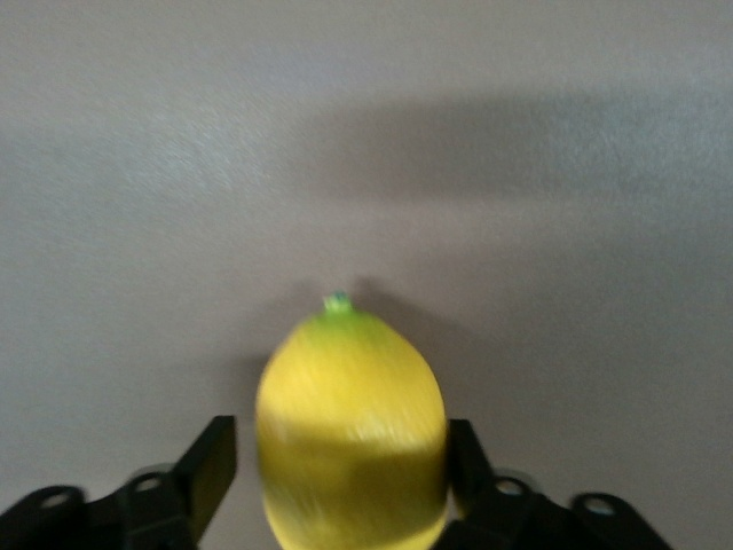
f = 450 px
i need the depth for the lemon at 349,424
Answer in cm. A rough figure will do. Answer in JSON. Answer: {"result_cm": 12}
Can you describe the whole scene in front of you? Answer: A yellow lemon with a green tip sits between my two black gripper fingers, near the bottom of the view. Behind it is a plain greyish surface with soft shadows and a faint sheen. Nothing else is in view.
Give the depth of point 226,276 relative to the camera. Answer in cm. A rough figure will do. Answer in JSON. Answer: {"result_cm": 16}
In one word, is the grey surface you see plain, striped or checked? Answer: Plain
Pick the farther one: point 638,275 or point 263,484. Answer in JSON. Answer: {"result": "point 638,275"}
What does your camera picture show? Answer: It shows a yellow lemon with a green tip between two black gripper fingers, against a plain grey surface.
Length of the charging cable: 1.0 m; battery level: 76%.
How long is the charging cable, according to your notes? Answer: The charging cable is 1.0 m long.
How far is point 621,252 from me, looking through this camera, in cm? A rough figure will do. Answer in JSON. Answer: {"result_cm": 16}
